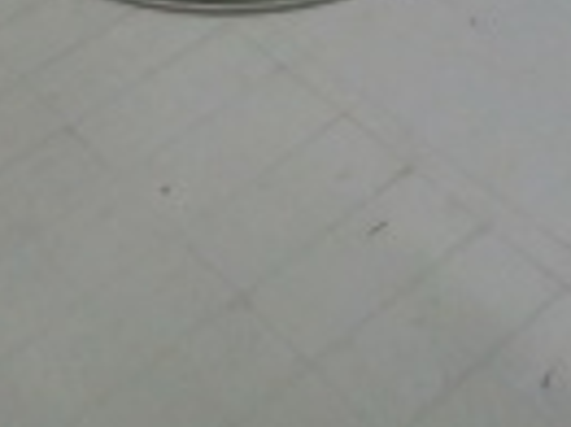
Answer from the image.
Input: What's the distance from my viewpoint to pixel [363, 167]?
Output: ~0.208 m
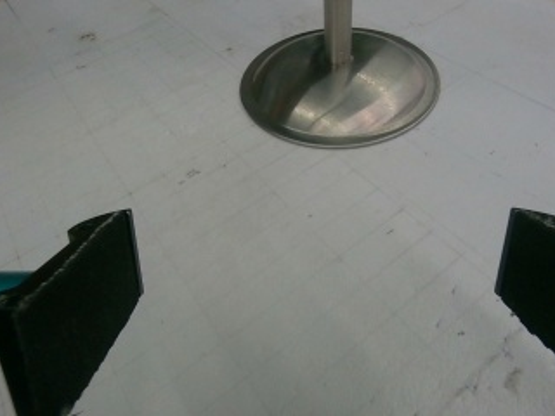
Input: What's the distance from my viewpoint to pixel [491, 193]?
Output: ~0.210 m
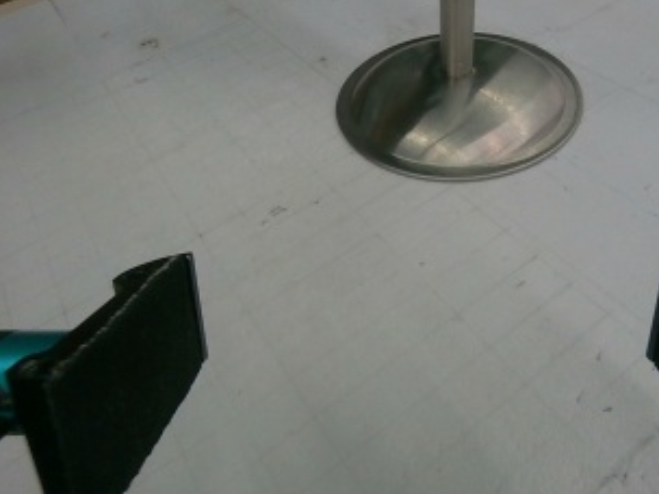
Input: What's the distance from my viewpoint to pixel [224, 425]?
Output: ~0.186 m
